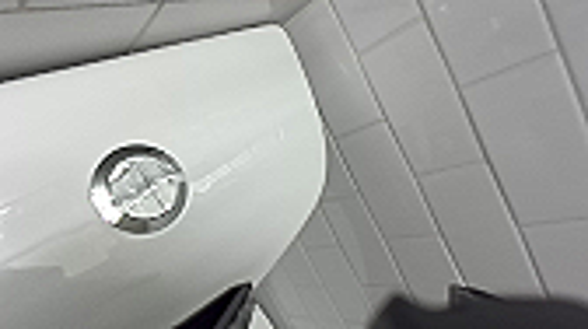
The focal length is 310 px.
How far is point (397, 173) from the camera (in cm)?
37.7
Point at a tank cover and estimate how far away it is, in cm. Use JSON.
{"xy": [218, 106], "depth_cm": 26.4}
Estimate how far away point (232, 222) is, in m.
0.246
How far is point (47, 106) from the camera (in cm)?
18.8
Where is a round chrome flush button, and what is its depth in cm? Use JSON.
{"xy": [138, 187], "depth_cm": 20.9}
